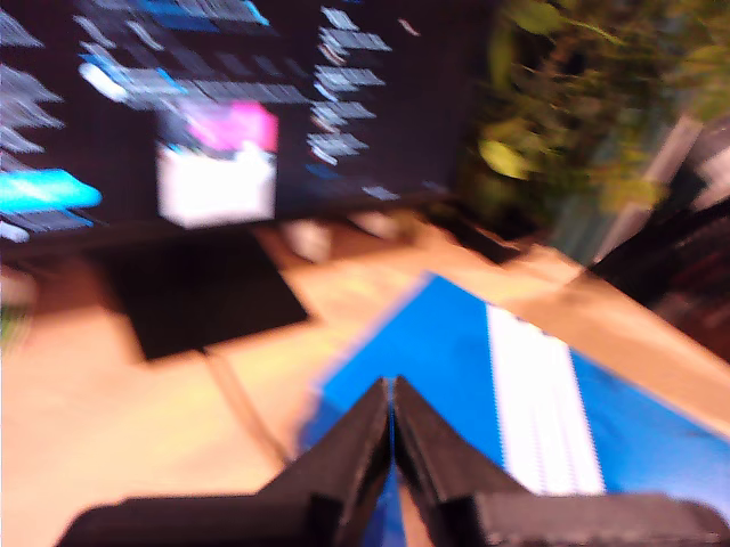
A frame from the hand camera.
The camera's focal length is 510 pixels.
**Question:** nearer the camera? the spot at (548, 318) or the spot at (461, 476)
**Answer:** The spot at (461, 476)

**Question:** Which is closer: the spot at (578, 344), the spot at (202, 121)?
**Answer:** The spot at (202, 121)

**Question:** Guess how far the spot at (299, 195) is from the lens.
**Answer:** About 48.5cm

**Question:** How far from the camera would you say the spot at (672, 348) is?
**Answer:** About 69.8cm

